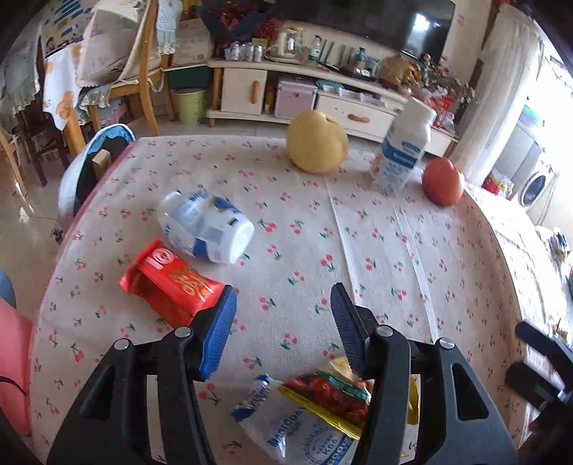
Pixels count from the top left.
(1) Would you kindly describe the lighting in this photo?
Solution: Bright, with daylight from the right
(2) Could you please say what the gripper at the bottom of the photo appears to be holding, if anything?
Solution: Nothing, it seems
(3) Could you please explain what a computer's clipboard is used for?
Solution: It temporarily stores copied or cut data so that it can be pasted elsewhere.
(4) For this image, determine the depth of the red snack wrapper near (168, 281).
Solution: Roughly 5.3 inches from the viewpoint.
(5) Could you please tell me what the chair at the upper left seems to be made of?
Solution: Wood
